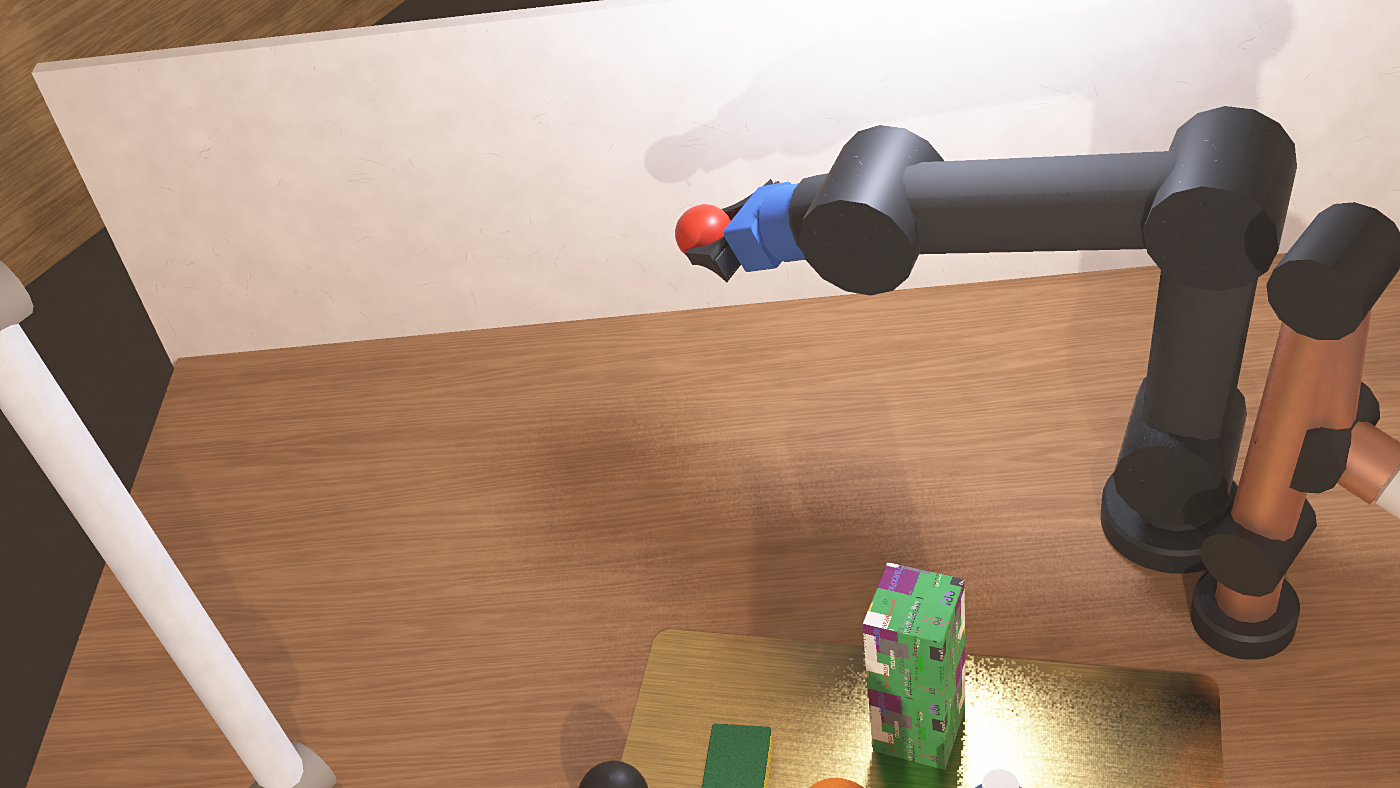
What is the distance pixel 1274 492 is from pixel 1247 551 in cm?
7.4

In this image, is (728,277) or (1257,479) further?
(728,277)

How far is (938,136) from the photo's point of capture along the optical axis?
1.797m

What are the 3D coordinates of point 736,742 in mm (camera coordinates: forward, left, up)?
(1471, -34, -329)

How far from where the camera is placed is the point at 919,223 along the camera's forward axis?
1402 millimetres

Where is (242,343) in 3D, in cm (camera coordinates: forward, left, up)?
(201.5, 59.1, 6.5)

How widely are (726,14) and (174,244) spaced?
0.739 m

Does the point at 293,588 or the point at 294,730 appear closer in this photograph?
the point at 294,730

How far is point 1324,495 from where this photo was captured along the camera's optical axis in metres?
1.636

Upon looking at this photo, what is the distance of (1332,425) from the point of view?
4.270 feet

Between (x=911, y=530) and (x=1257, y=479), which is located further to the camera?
(x=911, y=530)

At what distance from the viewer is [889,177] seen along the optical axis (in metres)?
1.406

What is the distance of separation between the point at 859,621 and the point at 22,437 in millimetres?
827

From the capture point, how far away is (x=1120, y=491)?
1546mm

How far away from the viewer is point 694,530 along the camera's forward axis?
170.8cm

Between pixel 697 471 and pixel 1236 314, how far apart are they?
2.085 feet

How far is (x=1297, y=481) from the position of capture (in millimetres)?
1343
